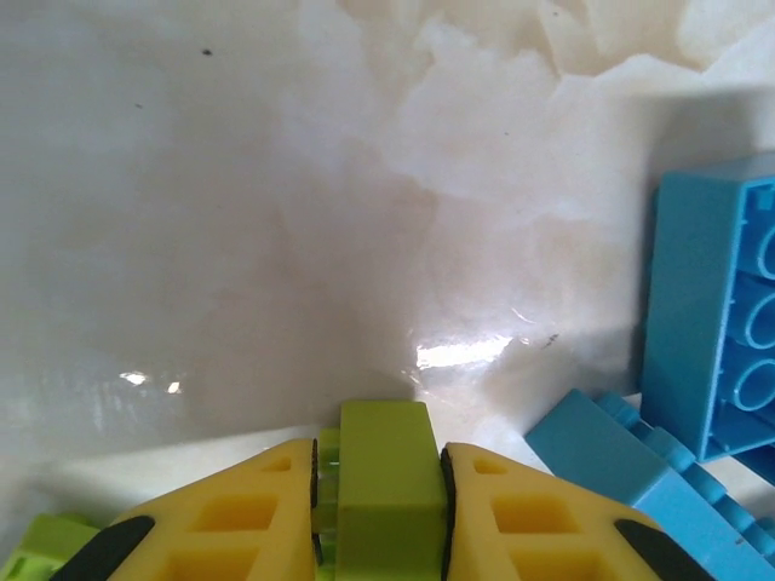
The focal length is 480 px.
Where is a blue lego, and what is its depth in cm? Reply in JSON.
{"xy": [709, 362], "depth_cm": 9.9}
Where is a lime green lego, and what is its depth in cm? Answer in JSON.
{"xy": [391, 508], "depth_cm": 7.8}
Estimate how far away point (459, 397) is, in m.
0.114
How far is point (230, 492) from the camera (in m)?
0.071
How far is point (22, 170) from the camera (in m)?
0.078
